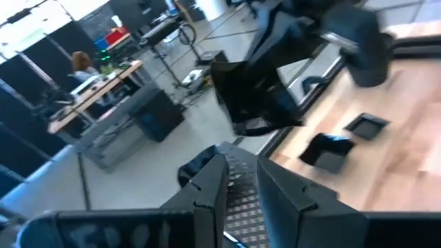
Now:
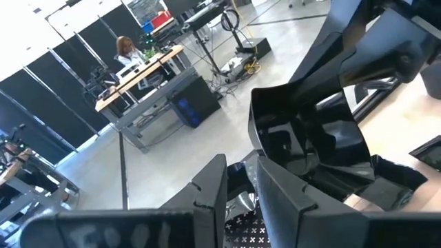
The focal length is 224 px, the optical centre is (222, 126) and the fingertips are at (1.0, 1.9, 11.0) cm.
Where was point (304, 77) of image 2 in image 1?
[250, 57]
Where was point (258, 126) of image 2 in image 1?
[228, 105]
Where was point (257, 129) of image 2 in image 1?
[228, 110]
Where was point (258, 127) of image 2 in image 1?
[229, 106]
